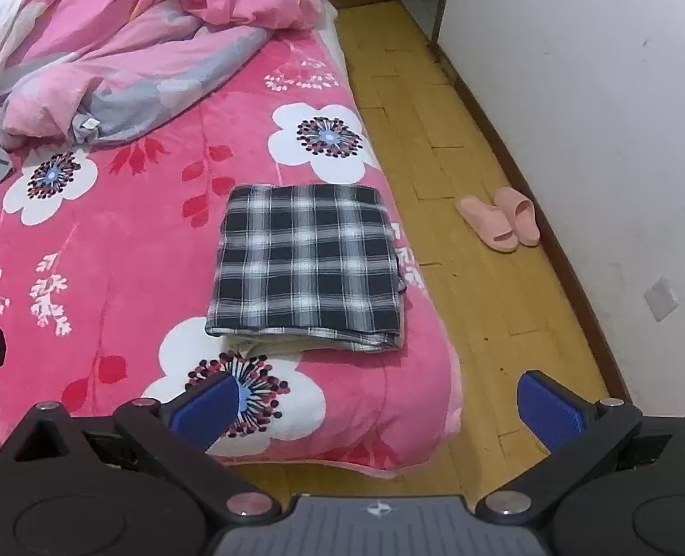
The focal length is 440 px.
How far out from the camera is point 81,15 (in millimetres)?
729

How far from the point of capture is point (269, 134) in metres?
0.813

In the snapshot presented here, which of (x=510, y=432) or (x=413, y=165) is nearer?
(x=510, y=432)

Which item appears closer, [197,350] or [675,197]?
[197,350]

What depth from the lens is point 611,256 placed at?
3.274ft

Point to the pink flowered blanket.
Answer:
(146, 232)

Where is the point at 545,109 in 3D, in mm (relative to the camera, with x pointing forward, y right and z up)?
(1178, 621, 522)

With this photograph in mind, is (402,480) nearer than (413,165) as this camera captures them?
Yes

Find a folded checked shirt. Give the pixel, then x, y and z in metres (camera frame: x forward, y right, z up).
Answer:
[309,267], at (0.561, -0.042, 0.013)

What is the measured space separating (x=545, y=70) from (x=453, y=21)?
0.739 m

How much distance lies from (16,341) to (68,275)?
0.142 m

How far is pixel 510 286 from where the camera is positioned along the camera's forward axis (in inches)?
47.77

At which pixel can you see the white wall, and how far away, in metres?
[680, 101], 0.662 metres

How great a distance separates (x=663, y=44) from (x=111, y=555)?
1.091 m

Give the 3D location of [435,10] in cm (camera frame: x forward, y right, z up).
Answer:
(214.7, 50.5, 154.6)

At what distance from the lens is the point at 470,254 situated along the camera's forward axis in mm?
1270

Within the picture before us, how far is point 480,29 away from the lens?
4.796ft

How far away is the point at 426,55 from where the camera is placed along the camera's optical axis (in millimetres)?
1930

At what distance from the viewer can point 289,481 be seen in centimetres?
90.9

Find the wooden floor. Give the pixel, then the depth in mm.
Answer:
(443, 149), 1531 mm

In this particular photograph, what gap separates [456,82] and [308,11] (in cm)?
93.9
